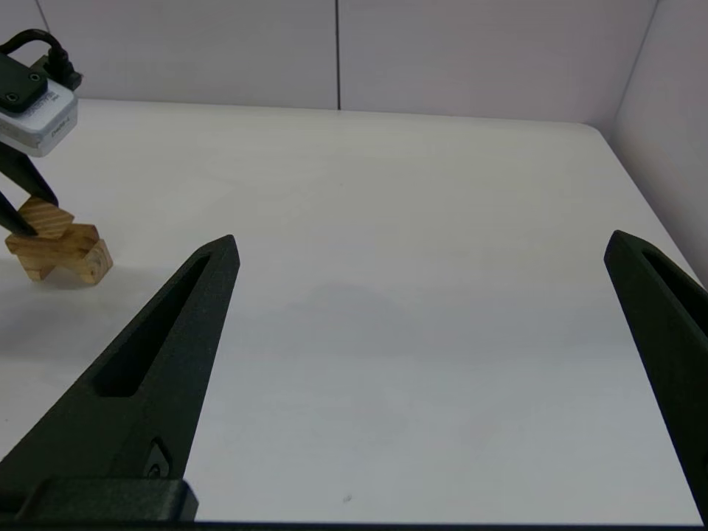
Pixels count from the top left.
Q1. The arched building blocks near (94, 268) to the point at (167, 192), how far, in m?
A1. 0.146 meters.

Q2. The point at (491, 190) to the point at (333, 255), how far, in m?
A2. 0.201 meters.

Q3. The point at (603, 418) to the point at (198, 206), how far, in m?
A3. 0.405 meters.

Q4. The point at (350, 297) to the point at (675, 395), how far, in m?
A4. 0.304 meters.

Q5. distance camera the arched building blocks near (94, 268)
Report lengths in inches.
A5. 15.6 inches.

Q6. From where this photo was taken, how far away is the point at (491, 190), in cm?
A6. 51.0 centimeters.

